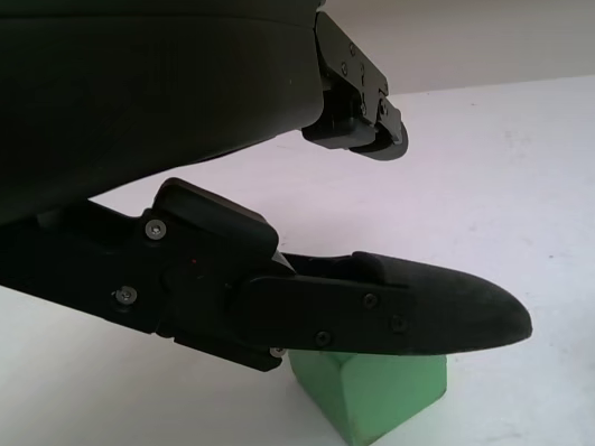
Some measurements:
> I need to know: is pixel (289,405) over 39 centimeters from the camera? Return a boolean.
false
> Where along the depth axis is pixel (576,305), counting from the camera? Tell me briefly.
21.6 centimeters, roughly.
> Estimate the camera's range to pixel (438,72). Tell me briefly.
The depth is 49.1 centimeters.
> Which has the larger distance to the camera, pixel (577,54) or pixel (576,327)? Tell me briefly.
The farther one is pixel (577,54).
> Kindly provide the distance between pixel (156,418) and pixel (576,305). Tell me briefly.
About 20.7 centimeters apart.
